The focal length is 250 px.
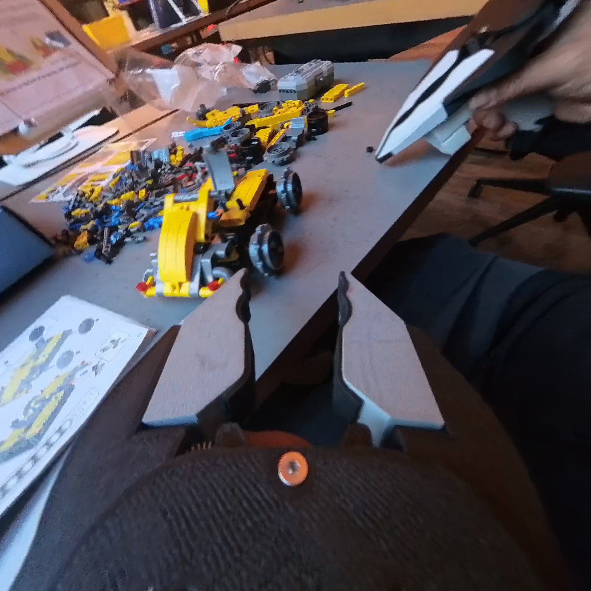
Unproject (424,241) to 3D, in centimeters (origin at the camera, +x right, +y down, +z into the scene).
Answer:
(16.8, -7.0, 32.4)

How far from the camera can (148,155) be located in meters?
0.36

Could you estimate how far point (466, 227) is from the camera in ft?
3.55

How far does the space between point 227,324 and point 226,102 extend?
0.60 meters

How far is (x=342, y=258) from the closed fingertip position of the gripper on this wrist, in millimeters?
64

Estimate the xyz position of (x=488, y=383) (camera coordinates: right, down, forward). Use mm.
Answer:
(143, 65, 183)

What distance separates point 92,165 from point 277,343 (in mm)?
519

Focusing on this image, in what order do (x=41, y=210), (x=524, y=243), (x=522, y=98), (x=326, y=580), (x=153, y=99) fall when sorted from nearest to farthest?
(x=326, y=580) < (x=522, y=98) < (x=41, y=210) < (x=153, y=99) < (x=524, y=243)

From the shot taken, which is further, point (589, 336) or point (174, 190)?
point (174, 190)

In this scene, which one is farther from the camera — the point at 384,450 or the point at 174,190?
the point at 174,190

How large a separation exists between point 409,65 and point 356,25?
13.9cm

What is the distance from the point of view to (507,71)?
0.18 meters

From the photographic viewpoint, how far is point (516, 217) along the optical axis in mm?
901

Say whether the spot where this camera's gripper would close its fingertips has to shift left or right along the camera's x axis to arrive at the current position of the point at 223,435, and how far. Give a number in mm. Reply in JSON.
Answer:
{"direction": "left", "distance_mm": 17}

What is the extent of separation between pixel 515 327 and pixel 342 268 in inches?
5.88

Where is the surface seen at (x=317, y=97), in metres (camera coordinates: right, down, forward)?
(0.038, -0.343, 0.429)

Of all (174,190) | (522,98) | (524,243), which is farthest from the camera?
(524,243)

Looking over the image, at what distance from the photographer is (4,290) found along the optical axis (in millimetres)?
248

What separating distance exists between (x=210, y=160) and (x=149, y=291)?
12.2 centimetres

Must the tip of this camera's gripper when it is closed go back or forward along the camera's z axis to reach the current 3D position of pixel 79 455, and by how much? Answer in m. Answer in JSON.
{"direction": "back", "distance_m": 0.097}

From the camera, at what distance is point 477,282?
260mm

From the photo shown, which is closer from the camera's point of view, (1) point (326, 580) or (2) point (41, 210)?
(1) point (326, 580)

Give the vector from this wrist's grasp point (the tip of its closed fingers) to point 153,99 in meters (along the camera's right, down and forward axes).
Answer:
(-0.254, -0.337, 0.293)

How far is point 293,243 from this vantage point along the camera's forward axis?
0.22 metres

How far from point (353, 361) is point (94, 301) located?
0.825ft

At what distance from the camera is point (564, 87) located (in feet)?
0.63

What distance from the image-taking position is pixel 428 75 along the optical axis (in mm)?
236
